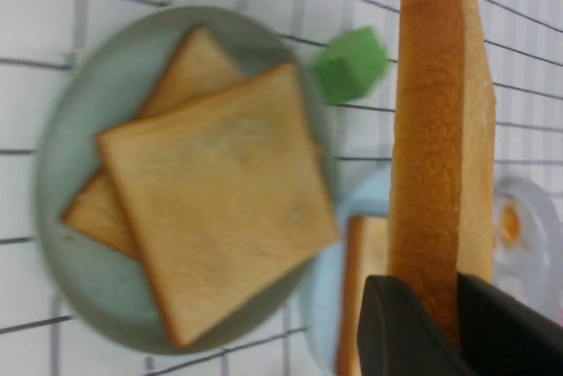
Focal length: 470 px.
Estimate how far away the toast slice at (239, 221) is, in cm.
24.8
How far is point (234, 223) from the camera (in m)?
0.243
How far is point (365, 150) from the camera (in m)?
0.352
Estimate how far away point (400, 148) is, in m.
0.124
